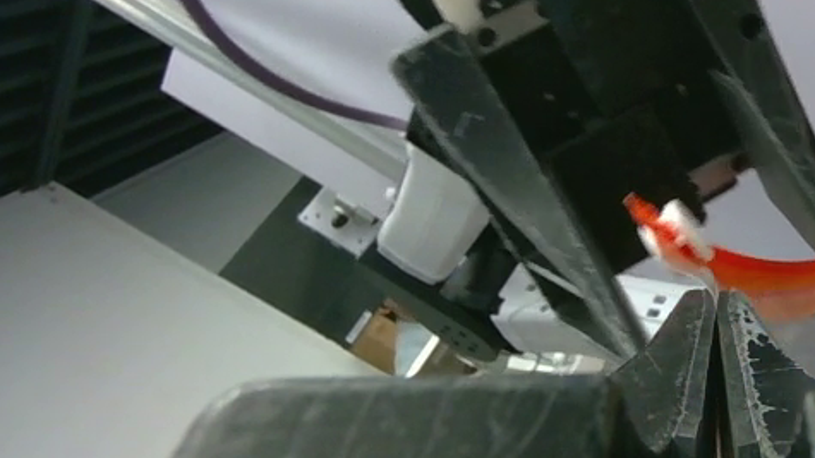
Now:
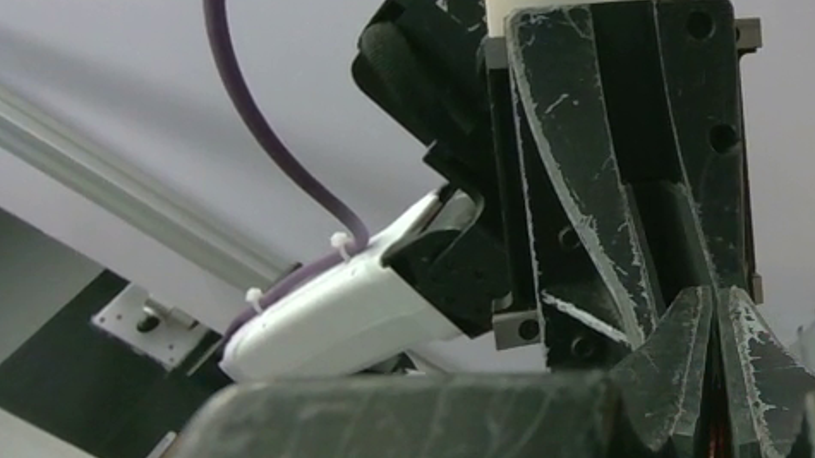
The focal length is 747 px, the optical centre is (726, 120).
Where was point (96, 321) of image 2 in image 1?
[301, 219]
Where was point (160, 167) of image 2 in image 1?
[321, 75]
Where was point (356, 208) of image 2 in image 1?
hidden
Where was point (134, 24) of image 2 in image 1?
out of view
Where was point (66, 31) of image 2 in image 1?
out of view
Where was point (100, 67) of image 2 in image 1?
out of view
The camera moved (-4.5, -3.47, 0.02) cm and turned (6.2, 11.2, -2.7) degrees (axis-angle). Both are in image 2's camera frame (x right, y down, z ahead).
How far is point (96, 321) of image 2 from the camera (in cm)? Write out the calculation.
In image 1: (301, 219)
Lens distortion: too large to triangulate
Estimated depth ≈ 100.7 cm
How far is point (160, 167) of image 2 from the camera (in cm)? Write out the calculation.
In image 1: (321, 75)
Lens distortion: too large to triangulate
Estimated depth ≈ 69.5 cm
